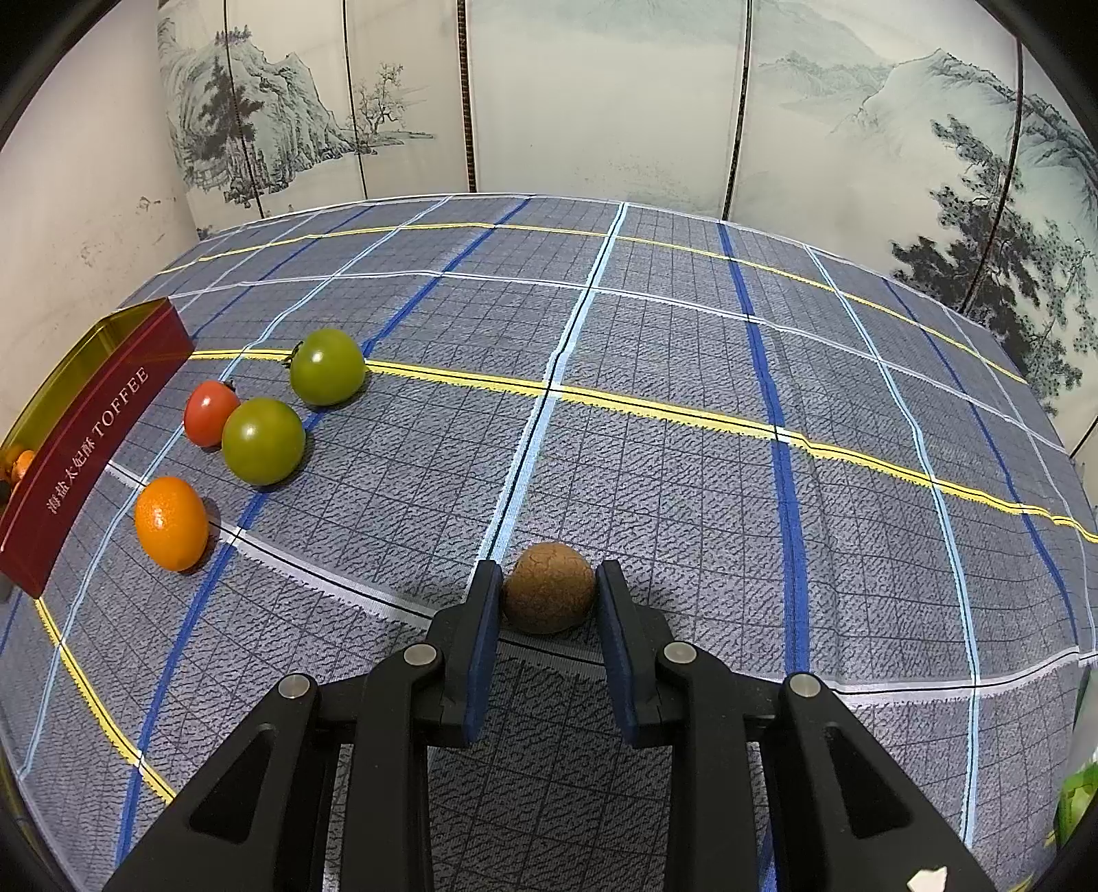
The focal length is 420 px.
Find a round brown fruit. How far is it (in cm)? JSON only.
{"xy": [547, 595], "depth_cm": 10.5}
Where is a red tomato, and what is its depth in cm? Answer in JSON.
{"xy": [208, 413], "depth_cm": 15.3}
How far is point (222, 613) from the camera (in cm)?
11.5
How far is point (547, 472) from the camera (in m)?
0.157
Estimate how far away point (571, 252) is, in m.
0.293
